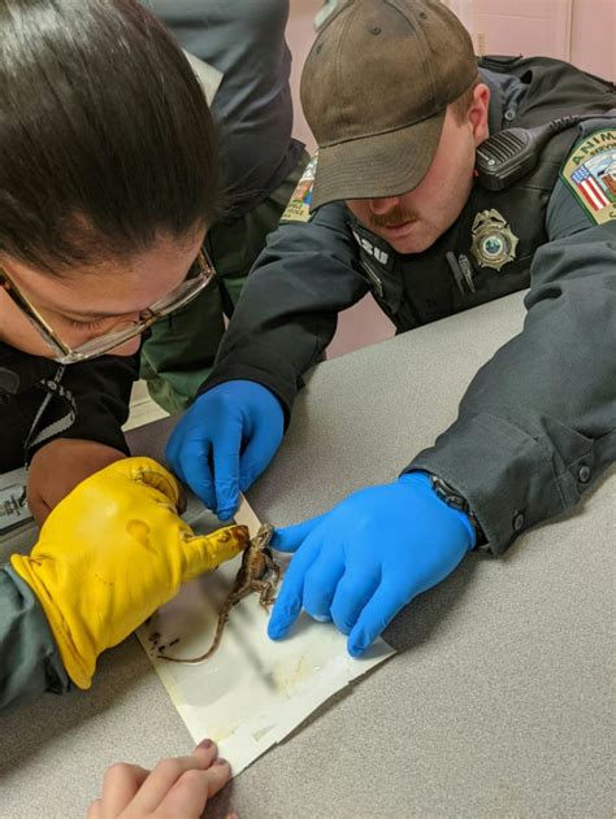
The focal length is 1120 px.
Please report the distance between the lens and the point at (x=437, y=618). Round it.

85cm, roughly.

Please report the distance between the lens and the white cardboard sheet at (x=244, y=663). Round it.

84cm, roughly.

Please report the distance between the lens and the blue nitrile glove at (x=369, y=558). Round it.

85cm, roughly.

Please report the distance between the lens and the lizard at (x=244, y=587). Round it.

89cm, roughly.

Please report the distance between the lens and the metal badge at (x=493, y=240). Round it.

122cm, roughly.

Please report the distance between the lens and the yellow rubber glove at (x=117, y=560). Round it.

83cm, roughly.

